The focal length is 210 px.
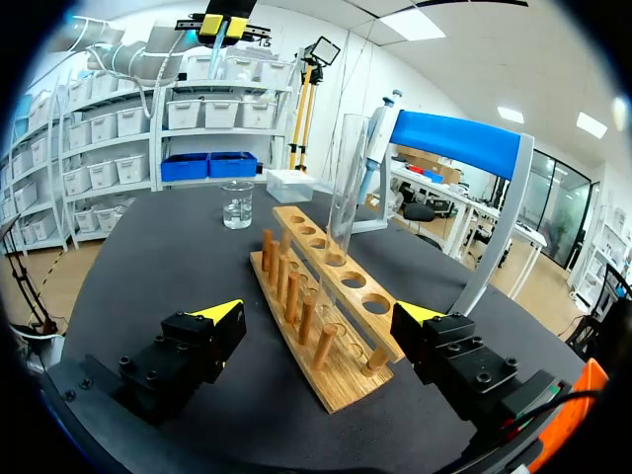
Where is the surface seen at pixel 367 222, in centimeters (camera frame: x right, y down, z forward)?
(11.1, -1.9, 47.8)

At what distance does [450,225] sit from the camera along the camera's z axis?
3.08m

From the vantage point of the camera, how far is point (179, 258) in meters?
0.28

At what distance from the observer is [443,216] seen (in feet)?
11.34

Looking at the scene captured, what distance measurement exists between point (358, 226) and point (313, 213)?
0.12m

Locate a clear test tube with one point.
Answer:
(346,188)

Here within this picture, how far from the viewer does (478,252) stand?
7.837ft

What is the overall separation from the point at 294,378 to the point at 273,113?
71.37 inches

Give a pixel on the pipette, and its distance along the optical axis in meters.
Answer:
(380,129), 0.305 meters

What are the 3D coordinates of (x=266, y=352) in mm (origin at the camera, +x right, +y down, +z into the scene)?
(-54, 120, 176)

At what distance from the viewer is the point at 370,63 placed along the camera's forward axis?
87.90 inches

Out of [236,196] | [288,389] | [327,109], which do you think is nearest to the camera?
[288,389]

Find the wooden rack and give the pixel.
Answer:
[326,325]

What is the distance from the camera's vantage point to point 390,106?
0.957ft

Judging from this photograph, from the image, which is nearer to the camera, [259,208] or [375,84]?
[259,208]

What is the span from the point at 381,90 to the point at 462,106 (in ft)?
9.04

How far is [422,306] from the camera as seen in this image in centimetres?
26.0

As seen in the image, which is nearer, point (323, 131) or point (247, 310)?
point (247, 310)

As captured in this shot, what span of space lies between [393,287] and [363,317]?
187 millimetres

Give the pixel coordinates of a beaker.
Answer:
(237, 206)

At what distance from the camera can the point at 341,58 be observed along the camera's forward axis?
2021mm
